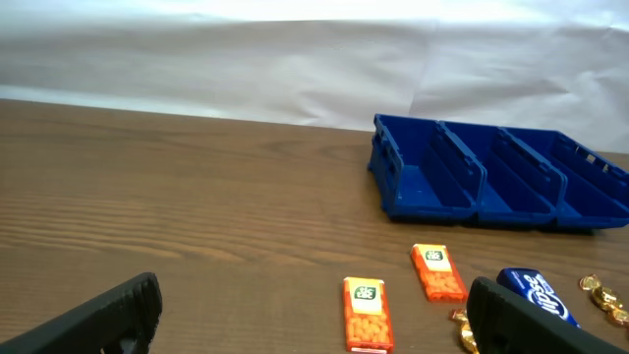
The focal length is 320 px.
From where the picture was taken, the blue plastic three-compartment tray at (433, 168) is about 459 mm away.
The picture puts the small orange plastic mint box at (368, 321) at a depth of 262 mm.
The TCP must translate sideways to align with the blue plastic three-compartment tray, by 159 mm to the right.
Lining the jaws up with the small orange plastic mint box at (368, 321) requires a translation of 42 mm to the right and 148 mm down.
